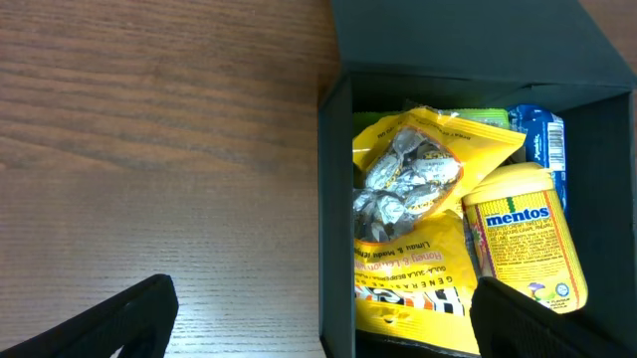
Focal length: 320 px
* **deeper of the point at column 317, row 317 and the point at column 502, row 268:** the point at column 317, row 317
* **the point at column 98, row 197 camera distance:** 22.6 centimetres
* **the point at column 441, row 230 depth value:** 20.0 centimetres
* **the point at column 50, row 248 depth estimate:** 22.0 centimetres
